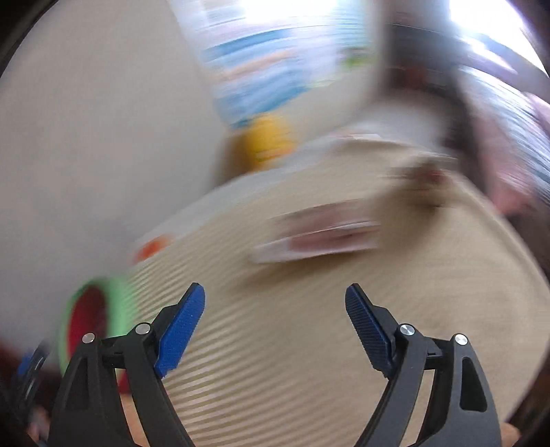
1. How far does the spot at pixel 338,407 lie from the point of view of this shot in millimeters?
136 millimetres
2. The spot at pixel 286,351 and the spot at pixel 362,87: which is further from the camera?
the spot at pixel 362,87
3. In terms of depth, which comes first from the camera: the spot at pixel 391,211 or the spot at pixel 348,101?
the spot at pixel 391,211
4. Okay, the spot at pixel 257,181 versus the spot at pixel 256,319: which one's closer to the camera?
the spot at pixel 256,319
